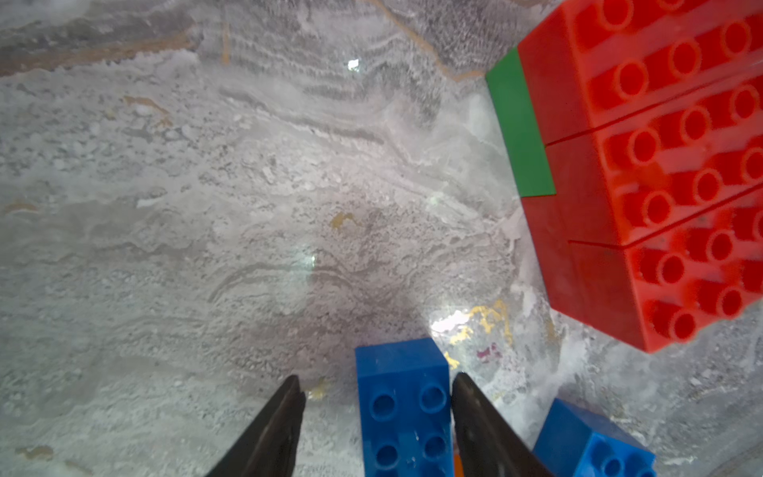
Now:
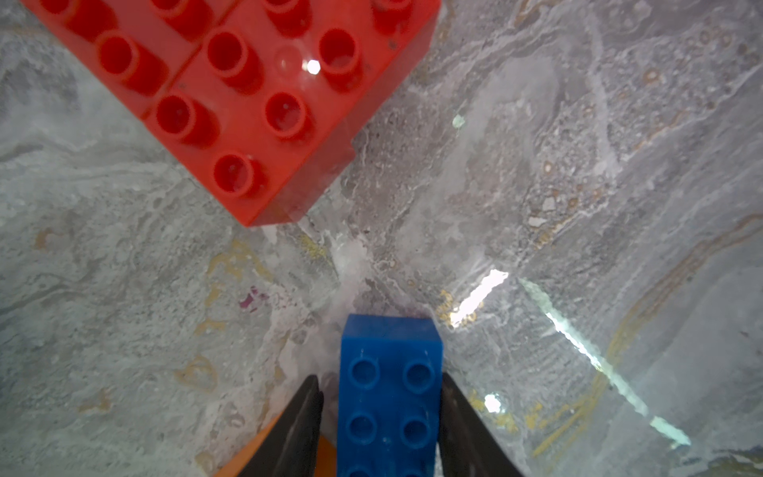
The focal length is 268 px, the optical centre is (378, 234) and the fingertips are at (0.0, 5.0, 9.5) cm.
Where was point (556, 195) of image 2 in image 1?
[713, 369]
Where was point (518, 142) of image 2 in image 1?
[708, 324]
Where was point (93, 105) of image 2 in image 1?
[443, 133]
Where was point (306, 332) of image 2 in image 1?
[516, 396]
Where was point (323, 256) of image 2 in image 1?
[555, 343]
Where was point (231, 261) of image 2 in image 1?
[488, 315]
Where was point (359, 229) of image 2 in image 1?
[588, 334]
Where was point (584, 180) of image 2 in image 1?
[732, 367]
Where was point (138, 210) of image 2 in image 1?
[436, 238]
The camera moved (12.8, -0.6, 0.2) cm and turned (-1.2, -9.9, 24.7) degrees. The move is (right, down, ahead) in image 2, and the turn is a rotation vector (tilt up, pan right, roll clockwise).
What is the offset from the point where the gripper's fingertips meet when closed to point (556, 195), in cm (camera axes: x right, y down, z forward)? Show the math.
Match in image 1: (713, 369)
Lens distortion: small
With the camera's turn undone = (713, 369) rotated by (1.2, 9.9, -24.7) degrees = (901, 193)
Shift in x = 901 − 556 = 345 px
Pixels from centre = 901 − 378 = 523 px
Depth = (focal length × move right − pixels from centre × move ahead) ÷ shift = (268 × 12.8 − 523 × 0.2) ÷ 345 = (3430.4 − 104.6) ÷ 345 = 3325.8 ÷ 345 = 9.6 cm
Right of the camera = (x − centre x) × depth ÷ focal length = (556 − 378) × 9.6 ÷ 268 = 6.4 cm
Down from the camera = (y − centre y) × depth ÷ focal length = (195 − 234) × 9.6 ÷ 268 = -1.4 cm
Offset = (right, down, depth) − fingertips = (6.4, -1.4, 9.6) − (0.0, 5.0, 9.5) = (6.4, -6.4, 0.1) cm
Would closing now pinch that exact spot? no
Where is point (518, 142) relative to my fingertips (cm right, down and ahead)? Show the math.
Match in image 1: (708, 324)
Lens distortion: small
With the camera's turn undone = (708, 324) rotated by (1.2, 9.9, -24.7) degrees = (867, 143)
Shift in x = 867 − 518 = 349 px
Pixels from centre = 867 − 378 = 489 px
Depth = (focal length × move right − pixels from centre × move ahead) ÷ shift = (268 × 12.8 − 489 × 0.2) ÷ 349 = (3430.4 − 97.8) ÷ 349 = 3332.6 ÷ 349 = 9.5 cm
Right of the camera ≈ 5.0 cm
Down from the camera ≈ -3.1 cm
Offset = (right, down, depth) − fingertips = (5.0, -3.1, 9.5) − (0.0, 5.0, 9.5) = (5.0, -8.1, 0.0) cm
Would closing now pinch that exact spot? no
